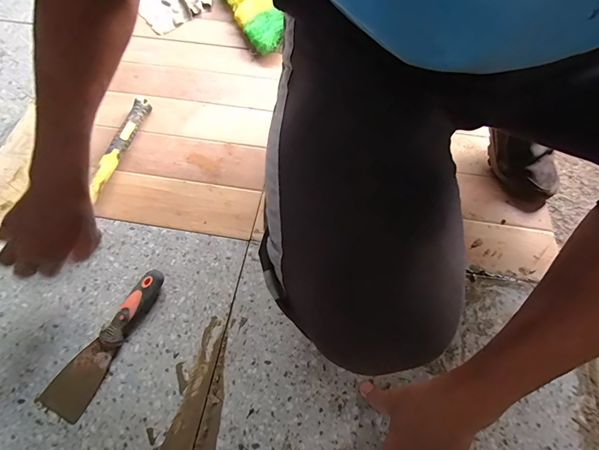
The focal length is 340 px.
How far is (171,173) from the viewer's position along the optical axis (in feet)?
2.03

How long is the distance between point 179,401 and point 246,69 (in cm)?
67.4

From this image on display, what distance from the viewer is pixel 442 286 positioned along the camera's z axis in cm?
25.1

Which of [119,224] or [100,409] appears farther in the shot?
[119,224]

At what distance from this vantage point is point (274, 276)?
298 mm

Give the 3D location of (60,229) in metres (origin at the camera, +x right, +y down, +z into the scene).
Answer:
(-0.286, 0.005, 0.404)

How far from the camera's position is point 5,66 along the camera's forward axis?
74.5 centimetres

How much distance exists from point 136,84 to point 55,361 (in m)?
0.53

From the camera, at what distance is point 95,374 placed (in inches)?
17.51

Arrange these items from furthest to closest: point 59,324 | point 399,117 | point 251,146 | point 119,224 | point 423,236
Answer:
point 251,146 → point 119,224 → point 59,324 → point 399,117 → point 423,236

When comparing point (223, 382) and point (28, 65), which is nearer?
point (223, 382)

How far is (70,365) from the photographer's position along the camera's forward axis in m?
0.45

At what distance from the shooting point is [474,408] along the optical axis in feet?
1.01

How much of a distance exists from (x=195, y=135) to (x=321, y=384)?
0.50m

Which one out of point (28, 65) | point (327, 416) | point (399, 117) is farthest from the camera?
point (28, 65)

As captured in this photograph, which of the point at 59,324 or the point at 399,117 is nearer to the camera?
the point at 399,117

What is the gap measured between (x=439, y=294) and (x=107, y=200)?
54.9cm

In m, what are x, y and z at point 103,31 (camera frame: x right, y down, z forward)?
(-0.208, -0.205, 0.357)

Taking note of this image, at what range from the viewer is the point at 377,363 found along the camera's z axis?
239 mm

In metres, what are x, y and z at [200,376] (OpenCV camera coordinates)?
(-0.132, 0.202, 0.450)

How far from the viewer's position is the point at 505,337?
309mm

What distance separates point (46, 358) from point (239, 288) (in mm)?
272

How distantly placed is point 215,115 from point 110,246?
1.064ft
